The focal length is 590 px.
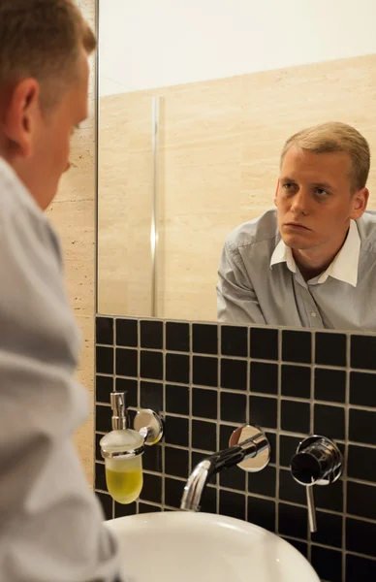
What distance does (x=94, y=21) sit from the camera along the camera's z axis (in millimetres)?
1306

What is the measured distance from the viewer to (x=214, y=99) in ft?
3.76

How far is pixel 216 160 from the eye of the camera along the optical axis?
1.14 metres

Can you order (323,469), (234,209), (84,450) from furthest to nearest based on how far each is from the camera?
1. (84,450)
2. (234,209)
3. (323,469)

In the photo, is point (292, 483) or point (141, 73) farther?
point (141, 73)

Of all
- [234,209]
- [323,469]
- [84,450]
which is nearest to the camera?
[323,469]

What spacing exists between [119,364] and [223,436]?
286 millimetres

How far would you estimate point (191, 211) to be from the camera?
1182 mm

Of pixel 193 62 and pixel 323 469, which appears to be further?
pixel 193 62

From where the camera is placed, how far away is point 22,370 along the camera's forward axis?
1.40 feet

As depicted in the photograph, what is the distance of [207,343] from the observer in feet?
3.76

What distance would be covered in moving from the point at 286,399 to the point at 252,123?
51 cm

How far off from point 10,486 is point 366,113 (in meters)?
0.85

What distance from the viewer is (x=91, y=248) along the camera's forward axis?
4.38 ft

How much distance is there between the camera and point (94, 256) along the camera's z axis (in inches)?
52.4

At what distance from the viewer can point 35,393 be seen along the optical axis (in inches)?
17.1

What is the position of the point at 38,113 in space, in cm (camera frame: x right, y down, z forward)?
(-15, -18, 59)

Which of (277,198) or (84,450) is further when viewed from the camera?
(84,450)

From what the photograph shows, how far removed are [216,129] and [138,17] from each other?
1.08 ft

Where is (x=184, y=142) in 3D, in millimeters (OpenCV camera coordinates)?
(-7, -300, 1188)

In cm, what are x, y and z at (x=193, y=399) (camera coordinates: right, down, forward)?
(1, 21, 116)

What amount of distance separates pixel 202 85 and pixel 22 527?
3.07 ft

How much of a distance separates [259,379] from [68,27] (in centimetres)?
69
